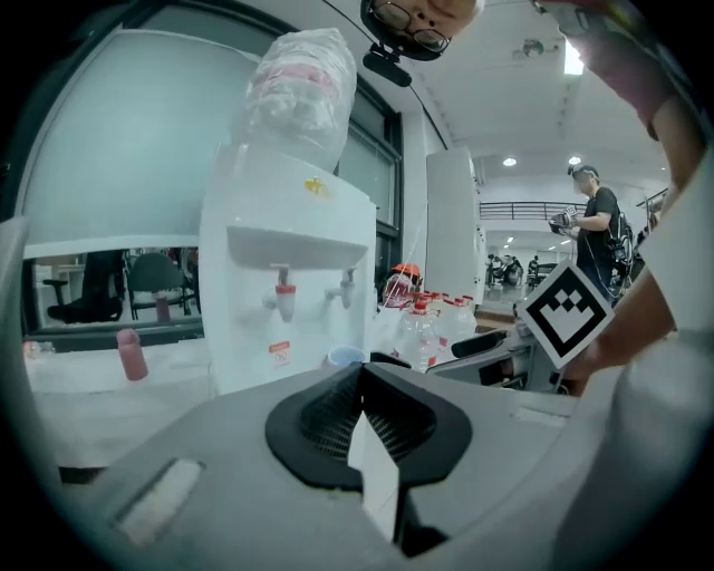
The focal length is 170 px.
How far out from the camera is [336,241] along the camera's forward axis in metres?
0.267

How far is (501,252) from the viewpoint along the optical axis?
562.8 centimetres

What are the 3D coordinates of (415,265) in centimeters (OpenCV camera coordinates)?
(53.6, -13.7, 153.4)

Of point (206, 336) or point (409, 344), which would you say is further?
point (409, 344)

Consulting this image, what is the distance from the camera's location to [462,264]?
51.16 inches

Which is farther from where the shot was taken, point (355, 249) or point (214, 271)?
point (355, 249)

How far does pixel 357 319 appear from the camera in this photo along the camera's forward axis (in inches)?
13.84

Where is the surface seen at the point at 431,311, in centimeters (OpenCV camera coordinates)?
(40.6, 17.4, 89.0)

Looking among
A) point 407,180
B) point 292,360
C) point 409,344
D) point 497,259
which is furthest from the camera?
point 497,259

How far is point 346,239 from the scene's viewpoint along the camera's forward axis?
28.1cm

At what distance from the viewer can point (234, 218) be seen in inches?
5.87

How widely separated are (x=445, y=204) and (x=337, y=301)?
1.526 m

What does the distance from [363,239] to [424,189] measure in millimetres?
1565

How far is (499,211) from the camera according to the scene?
18.114 feet

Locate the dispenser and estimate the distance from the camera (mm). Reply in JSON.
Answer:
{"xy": [287, 279], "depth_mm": 186}

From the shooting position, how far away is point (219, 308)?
5.82 inches

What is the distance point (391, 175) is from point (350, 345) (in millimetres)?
1805

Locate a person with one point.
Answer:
(598, 218)

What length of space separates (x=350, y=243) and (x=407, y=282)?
3.974ft
